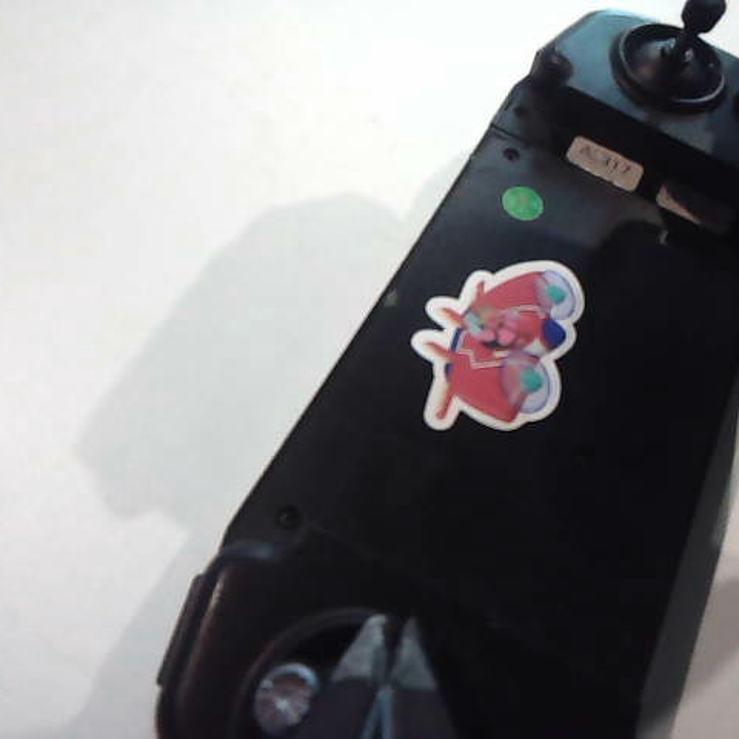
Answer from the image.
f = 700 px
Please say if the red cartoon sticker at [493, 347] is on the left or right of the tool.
right
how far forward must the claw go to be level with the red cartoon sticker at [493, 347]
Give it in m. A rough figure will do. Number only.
0.07
